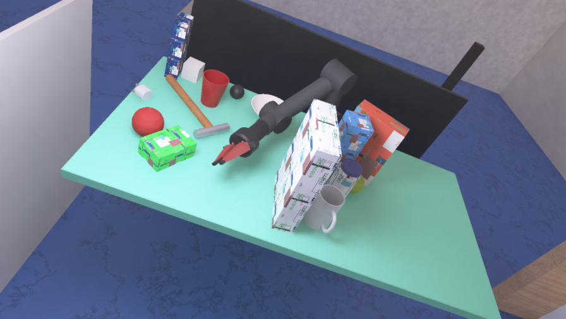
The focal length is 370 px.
depth of the block at (x=192, y=69)
(in centimetres) 120.7
Less than 160 centimetres from the camera: is that where the box at (x=167, y=147) is? (Y/N) Y.
Of the two, the hammer at (x=197, y=112) and the point at (x=138, y=296), which one is farther back? point at (x=138, y=296)
I need to know which of the point at (x=324, y=217) and the cup at (x=212, y=90) is farther from the camera. cup at (x=212, y=90)
distance camera the point at (x=238, y=162)
(in centimetres) 104.7
how far between the hammer at (x=197, y=112) and the cup at (x=212, y=90)
(in centimetres) 8.5
